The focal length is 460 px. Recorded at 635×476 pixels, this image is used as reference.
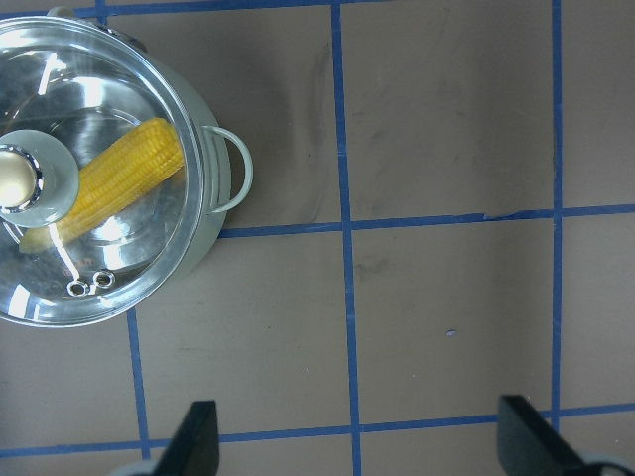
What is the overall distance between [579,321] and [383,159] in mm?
299

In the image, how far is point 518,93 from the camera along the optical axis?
1.634 feet

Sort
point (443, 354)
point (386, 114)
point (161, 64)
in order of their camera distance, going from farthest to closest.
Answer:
1. point (443, 354)
2. point (386, 114)
3. point (161, 64)

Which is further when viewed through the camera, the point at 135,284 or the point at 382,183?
the point at 382,183

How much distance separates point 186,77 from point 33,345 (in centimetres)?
34.2

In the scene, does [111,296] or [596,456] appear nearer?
[111,296]

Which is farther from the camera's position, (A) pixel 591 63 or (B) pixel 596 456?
(B) pixel 596 456

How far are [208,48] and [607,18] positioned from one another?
16.88 inches

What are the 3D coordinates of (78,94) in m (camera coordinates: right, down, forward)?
(-0.226, -0.130, 0.423)

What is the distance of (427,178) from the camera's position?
50.6cm

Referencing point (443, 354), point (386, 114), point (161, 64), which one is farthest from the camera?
point (443, 354)

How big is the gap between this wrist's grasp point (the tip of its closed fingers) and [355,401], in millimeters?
398

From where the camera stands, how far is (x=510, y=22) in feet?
1.60

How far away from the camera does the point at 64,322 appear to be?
0.38 m

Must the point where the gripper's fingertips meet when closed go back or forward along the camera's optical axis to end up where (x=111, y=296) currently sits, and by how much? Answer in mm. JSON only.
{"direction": "forward", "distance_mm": 223}

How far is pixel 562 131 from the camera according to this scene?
505 mm

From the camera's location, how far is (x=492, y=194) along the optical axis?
1.675 ft

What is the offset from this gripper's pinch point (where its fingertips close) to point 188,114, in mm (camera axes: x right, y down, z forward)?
(-117, -154, 198)

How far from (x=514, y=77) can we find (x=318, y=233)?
0.27 meters

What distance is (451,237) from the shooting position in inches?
20.26

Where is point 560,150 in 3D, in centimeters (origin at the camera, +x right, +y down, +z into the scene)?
(26.2, -9.4, 50.7)

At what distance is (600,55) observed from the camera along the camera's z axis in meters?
0.50

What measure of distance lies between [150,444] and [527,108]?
57.1cm

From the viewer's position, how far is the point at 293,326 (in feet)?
1.71

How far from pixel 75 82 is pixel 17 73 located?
0.04 metres

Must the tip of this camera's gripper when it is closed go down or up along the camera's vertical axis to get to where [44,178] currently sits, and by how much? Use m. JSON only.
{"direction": "up", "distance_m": 0.098}

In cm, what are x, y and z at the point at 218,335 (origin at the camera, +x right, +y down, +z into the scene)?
(-11.8, 11.4, 51.8)
